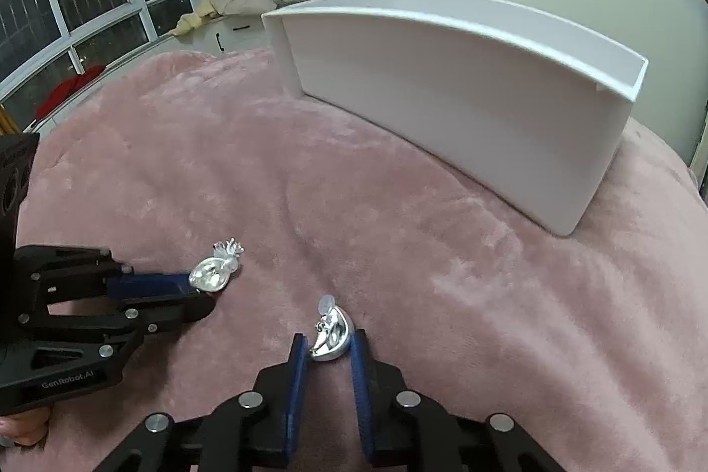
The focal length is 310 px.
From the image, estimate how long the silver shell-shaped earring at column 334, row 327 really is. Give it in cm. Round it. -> around 2 cm
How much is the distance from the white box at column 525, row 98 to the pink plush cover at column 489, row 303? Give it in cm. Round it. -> around 10 cm
